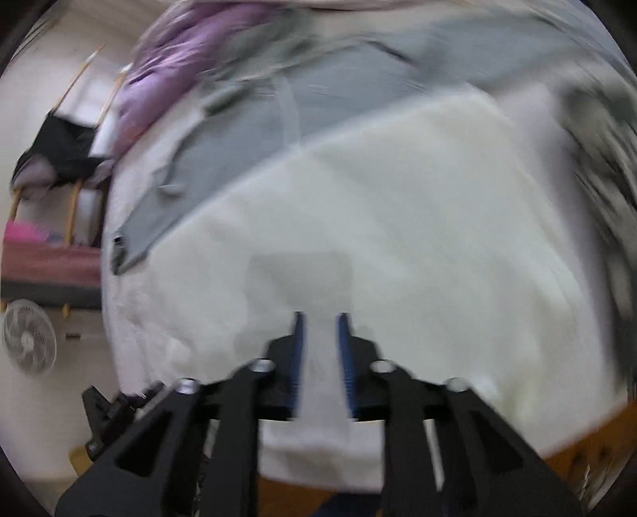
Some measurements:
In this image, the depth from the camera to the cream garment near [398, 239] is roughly 220 mm.
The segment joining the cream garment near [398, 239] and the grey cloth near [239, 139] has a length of 284 mm.
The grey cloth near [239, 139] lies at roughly 336 mm from the camera.
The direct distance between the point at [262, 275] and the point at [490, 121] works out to 323 mm.
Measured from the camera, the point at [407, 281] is 212 mm away.
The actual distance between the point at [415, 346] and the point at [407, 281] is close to 62 mm.
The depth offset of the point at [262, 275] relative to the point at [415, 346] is 80 mm.
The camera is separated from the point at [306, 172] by 272 mm.
